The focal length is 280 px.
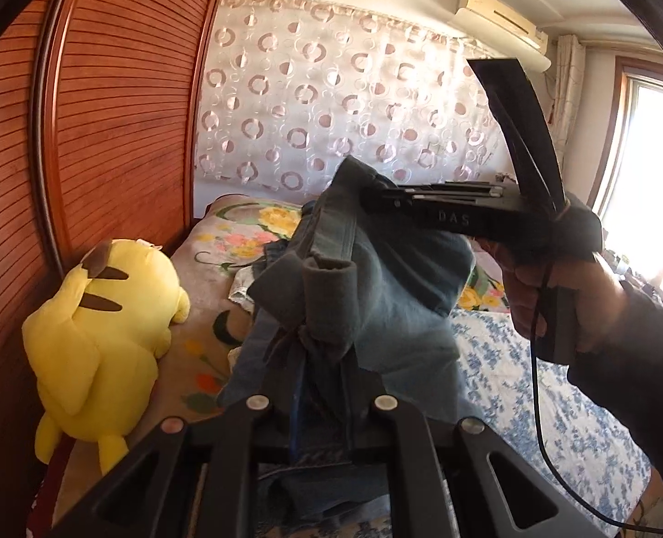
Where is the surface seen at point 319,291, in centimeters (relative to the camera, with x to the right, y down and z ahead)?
(-0.4, 0.8, 10.2)

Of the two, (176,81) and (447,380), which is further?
(176,81)

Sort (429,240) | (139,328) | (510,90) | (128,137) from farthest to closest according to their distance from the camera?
(128,137)
(139,328)
(429,240)
(510,90)

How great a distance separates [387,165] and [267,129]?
898 mm

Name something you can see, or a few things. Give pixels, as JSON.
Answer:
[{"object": "blue floral sheet", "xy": [557, 410]}, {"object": "grey-blue cotton pants", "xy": [387, 286]}]

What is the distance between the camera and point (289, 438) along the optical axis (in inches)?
2.59

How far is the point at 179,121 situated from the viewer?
0.782m

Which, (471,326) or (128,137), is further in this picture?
(128,137)

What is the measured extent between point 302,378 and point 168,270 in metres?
0.489

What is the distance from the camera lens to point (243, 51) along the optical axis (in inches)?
55.27

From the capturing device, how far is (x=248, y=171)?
1882mm

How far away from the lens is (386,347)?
0.480ft

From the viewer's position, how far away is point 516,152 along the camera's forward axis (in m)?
0.123

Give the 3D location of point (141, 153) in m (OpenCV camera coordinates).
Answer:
(-0.523, -0.324, 0.601)

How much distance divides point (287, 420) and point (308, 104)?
77.70 inches

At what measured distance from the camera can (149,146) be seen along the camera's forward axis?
634mm

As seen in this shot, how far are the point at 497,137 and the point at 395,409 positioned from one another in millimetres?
2423

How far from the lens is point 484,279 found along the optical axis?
1.183 m
